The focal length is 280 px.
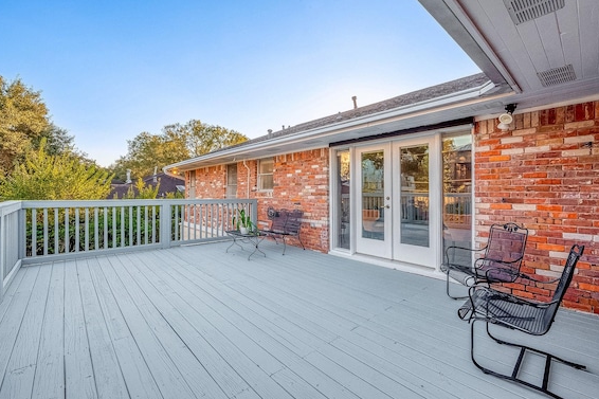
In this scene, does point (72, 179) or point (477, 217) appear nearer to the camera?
point (477, 217)

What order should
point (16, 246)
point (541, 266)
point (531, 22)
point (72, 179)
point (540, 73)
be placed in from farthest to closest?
1. point (72, 179)
2. point (16, 246)
3. point (541, 266)
4. point (540, 73)
5. point (531, 22)

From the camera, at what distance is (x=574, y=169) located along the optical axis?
2.86 meters

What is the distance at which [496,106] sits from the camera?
3084 millimetres

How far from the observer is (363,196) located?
5079mm

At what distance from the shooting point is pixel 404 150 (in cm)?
441

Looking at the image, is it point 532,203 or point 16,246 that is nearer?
point 532,203

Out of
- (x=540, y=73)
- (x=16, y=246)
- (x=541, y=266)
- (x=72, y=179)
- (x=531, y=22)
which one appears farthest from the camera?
(x=72, y=179)

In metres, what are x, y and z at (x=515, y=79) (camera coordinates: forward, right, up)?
(2.37, 1.92, 1.06)

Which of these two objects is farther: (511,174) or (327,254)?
(327,254)

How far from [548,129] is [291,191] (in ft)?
15.0

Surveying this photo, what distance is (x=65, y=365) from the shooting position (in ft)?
6.56

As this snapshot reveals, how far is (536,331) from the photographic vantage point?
1.73m

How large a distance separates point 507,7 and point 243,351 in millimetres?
2834

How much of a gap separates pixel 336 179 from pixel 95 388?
4493mm

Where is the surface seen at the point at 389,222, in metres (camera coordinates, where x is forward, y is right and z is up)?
(4.63, 1.53, -0.39)

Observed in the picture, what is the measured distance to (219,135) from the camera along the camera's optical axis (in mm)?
27599

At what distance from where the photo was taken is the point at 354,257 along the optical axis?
16.6 feet

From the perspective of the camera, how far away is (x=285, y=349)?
219cm

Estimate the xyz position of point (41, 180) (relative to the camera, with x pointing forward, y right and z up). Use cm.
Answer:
(664, -599, 45)

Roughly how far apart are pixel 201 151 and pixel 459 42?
91.9 feet

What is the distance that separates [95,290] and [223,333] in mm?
2131

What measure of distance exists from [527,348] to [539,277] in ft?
4.70
